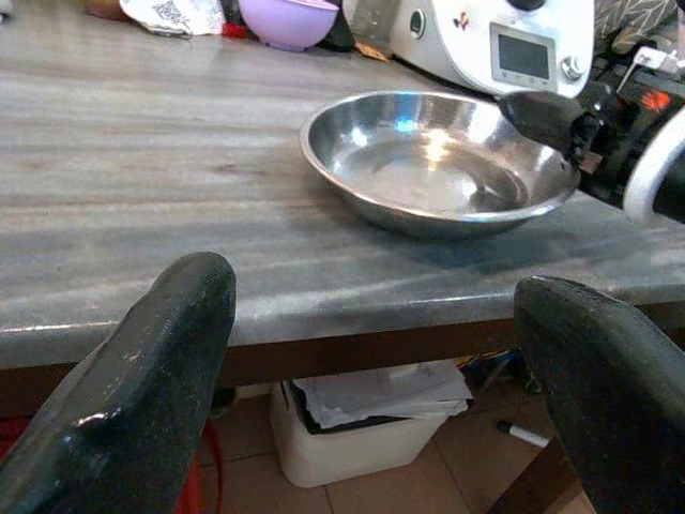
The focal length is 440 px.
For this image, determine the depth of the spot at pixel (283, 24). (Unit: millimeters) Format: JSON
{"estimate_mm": 553}

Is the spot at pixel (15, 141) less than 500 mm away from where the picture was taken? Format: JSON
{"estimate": true}

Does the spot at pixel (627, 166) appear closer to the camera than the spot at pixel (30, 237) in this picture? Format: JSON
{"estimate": false}

